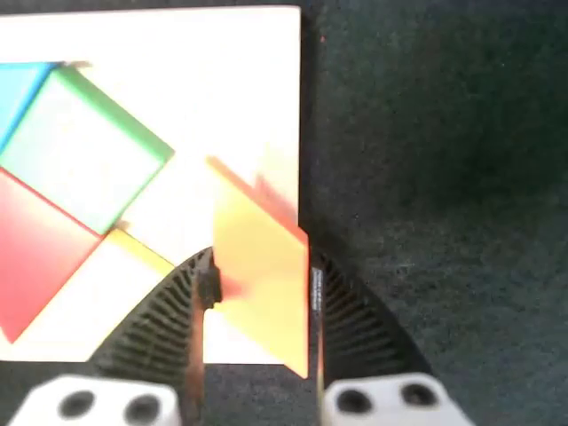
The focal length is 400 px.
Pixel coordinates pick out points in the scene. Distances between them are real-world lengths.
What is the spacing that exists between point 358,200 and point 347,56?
0.143 feet

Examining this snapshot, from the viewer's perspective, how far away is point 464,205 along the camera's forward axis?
0.127 m

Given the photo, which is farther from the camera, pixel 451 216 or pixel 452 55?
pixel 451 216

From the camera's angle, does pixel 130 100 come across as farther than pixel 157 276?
No

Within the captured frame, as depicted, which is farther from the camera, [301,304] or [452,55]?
[301,304]

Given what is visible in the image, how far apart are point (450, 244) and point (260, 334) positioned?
0.070 metres

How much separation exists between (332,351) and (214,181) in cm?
5.3

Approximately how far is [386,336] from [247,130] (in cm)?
6.5

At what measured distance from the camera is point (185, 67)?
0.348 ft

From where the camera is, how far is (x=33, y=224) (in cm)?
12.7

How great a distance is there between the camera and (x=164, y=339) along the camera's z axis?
9.2cm

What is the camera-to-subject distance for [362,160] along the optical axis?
120 millimetres

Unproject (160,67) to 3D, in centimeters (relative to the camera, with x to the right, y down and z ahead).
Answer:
(-3.1, -3.7, 10.6)

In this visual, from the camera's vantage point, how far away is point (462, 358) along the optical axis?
0.531 ft

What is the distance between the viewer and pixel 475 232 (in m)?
0.132

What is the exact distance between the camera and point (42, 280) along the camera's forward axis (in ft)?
0.455

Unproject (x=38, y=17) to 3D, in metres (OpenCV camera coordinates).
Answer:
(-0.060, -0.048, 0.101)

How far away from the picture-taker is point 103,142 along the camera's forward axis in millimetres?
113

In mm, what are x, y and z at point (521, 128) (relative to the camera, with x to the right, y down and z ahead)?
(68, -22, 114)

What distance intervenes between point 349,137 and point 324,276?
0.134ft

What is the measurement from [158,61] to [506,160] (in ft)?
0.334
